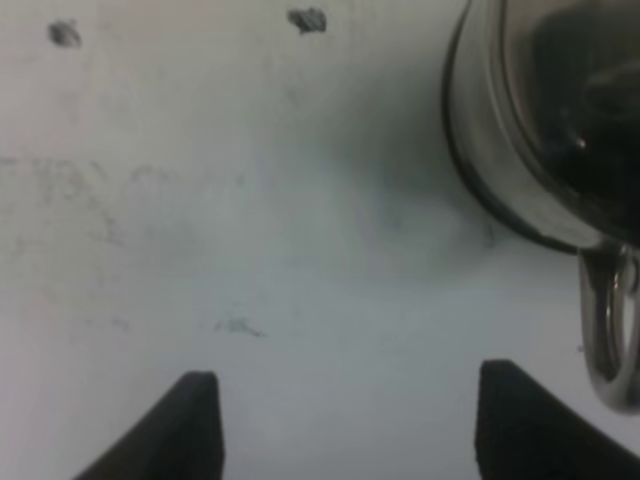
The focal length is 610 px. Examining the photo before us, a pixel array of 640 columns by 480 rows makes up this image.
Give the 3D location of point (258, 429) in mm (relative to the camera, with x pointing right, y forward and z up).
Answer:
(-22, 210, -65)

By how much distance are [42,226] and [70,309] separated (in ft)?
0.102

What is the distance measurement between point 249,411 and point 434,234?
0.287ft

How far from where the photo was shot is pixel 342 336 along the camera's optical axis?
0.658 feet

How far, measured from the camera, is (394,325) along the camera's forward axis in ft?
0.647

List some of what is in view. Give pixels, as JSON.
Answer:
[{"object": "stainless steel teapot", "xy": [544, 120]}]

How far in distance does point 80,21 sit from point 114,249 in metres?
0.078

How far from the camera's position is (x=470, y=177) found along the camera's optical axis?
0.608ft

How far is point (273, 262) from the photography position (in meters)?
0.202

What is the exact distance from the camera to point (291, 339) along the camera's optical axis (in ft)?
0.669

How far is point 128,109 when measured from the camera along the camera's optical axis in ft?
0.684

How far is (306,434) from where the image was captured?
20.7 centimetres

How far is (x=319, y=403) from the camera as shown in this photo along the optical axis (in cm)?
20.5

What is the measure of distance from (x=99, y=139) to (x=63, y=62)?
30 millimetres

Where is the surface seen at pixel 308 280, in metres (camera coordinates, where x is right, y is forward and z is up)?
(-0.005, 0.201, -0.013)
